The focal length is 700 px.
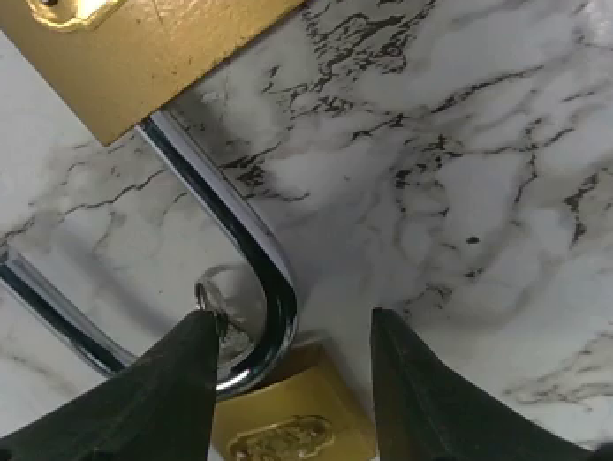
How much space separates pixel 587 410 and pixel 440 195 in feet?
0.211

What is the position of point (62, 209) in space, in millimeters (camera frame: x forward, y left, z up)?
(156, 54, 5)

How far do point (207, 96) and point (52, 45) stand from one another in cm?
3.0

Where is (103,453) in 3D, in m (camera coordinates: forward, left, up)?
(0.075, 0.022, -0.024)

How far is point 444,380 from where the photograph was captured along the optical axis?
101mm

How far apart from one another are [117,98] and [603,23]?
83 millimetres

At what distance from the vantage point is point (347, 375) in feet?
0.536

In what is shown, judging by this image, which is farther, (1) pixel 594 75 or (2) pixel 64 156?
(2) pixel 64 156

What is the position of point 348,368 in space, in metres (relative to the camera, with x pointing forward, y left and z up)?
(0.163, -0.010, -0.032)

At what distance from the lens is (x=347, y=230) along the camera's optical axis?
14.4cm

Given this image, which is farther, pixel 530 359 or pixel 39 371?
pixel 39 371

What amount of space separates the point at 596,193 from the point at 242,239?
6.9 centimetres

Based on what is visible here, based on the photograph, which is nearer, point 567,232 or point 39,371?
point 567,232

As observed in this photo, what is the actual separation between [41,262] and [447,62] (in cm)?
10.5

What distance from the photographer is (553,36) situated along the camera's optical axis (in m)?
0.116

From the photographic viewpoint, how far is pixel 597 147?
0.124 meters

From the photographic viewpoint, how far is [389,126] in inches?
5.12

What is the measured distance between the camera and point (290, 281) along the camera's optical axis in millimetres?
148

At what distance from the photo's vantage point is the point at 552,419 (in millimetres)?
159

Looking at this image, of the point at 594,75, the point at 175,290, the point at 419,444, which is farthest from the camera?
the point at 175,290

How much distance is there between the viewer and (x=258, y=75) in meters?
0.130

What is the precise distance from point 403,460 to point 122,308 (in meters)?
0.095

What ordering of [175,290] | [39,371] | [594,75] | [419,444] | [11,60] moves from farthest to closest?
[39,371] > [175,290] > [11,60] > [594,75] > [419,444]
